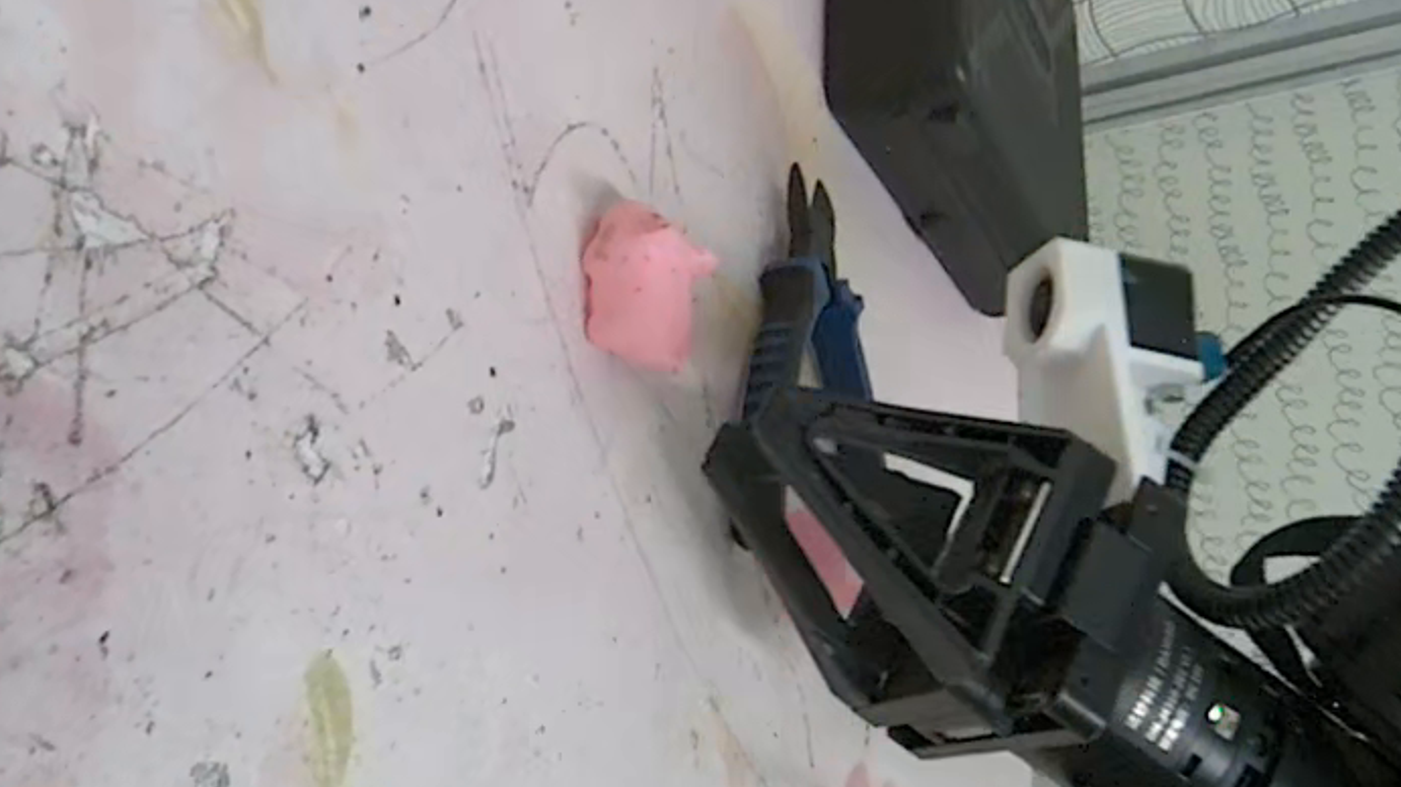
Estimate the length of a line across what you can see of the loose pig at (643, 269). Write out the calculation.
Real span ~ 4.0 cm
Opposite edges: (616, 358), (661, 215)
Span in pixels = sqrt((661 - 616)**2 + (358 - 215)**2) = 150 px
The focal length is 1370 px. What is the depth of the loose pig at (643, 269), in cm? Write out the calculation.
Depth = focal length * real span / span in pixels = 1370 * 4.0 / 150 = 36.5 cm
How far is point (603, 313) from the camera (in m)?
0.387
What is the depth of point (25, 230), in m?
0.234
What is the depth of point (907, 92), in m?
0.580
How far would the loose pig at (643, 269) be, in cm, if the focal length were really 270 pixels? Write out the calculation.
Depth = focal length * real span / span in pixels = 270 * 4.0 / 150 = 7.2 cm
